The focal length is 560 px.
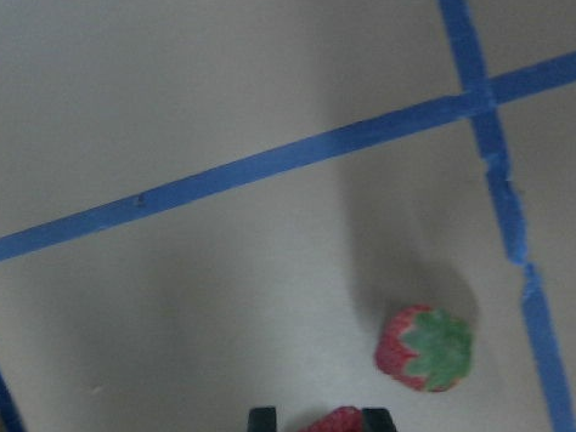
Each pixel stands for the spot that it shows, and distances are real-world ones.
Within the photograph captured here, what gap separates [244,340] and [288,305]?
2.5 centimetres

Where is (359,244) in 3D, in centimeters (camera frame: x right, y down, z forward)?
(2.8, 1.1, 22.1)

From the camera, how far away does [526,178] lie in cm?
20.7

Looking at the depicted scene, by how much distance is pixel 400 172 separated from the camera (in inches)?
8.42

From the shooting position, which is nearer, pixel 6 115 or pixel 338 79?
pixel 338 79

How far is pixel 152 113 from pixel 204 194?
3.8 centimetres

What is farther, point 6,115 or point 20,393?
point 20,393

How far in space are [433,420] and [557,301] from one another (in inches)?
2.67

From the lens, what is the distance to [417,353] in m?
0.193

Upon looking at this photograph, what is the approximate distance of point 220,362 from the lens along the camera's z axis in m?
0.239

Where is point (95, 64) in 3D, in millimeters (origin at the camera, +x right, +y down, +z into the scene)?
(-77, -60, 227)

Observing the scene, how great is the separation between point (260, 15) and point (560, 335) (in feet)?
0.541

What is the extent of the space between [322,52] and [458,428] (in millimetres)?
158

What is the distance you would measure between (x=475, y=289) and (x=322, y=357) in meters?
0.066

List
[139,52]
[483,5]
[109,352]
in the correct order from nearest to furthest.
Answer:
1. [483,5]
2. [139,52]
3. [109,352]

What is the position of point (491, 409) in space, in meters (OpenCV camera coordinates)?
(0.081, 0.077, 0.223)

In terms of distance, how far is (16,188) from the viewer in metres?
0.242

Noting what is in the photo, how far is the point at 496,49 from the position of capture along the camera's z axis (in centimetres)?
20.2

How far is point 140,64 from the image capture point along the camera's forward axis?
22.4cm

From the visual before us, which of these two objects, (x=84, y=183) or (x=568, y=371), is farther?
(x=84, y=183)

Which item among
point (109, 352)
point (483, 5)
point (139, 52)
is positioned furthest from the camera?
point (109, 352)

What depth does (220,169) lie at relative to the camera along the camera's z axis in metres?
0.225

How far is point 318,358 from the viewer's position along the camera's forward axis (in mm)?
231
